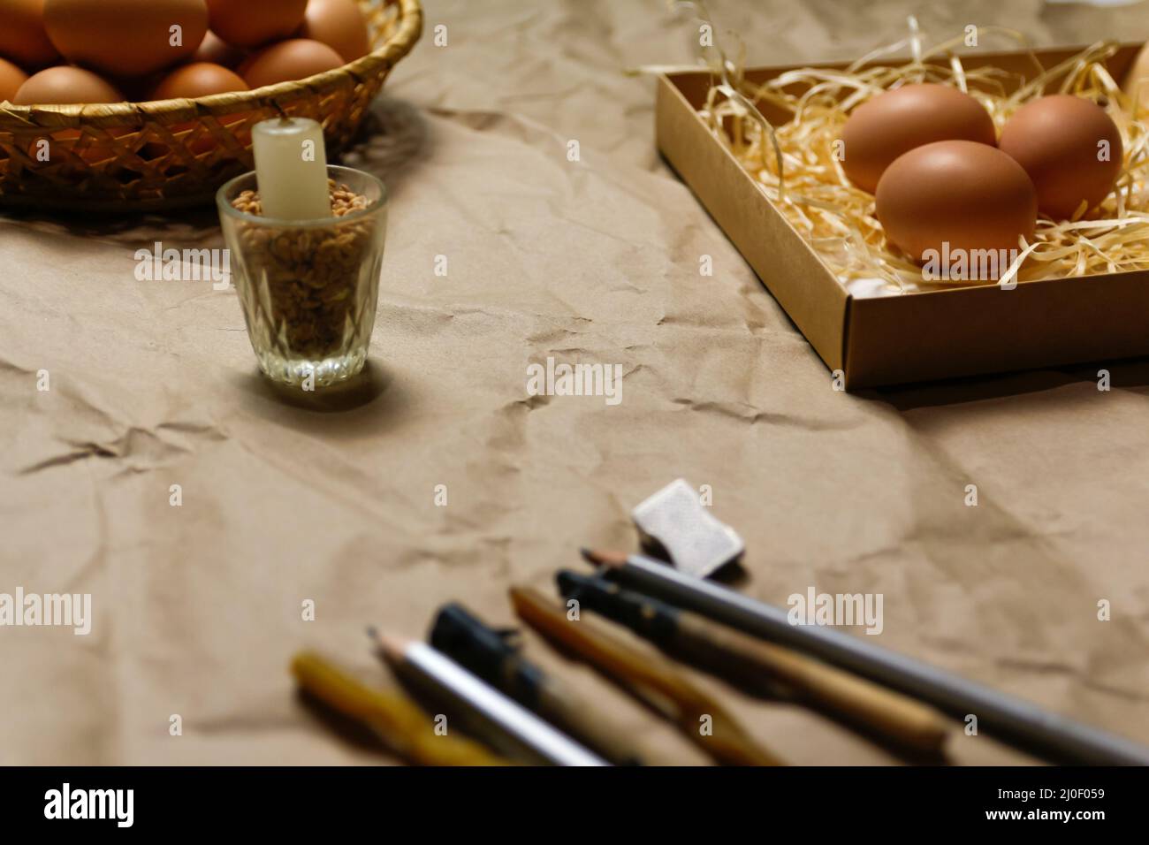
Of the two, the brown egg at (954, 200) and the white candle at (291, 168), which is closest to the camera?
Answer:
The white candle
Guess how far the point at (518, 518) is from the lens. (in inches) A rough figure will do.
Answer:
20 inches
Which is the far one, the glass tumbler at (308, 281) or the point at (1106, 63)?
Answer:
The point at (1106, 63)
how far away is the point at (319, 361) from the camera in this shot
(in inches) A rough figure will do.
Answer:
22 inches
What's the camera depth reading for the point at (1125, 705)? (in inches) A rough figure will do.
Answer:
18 inches
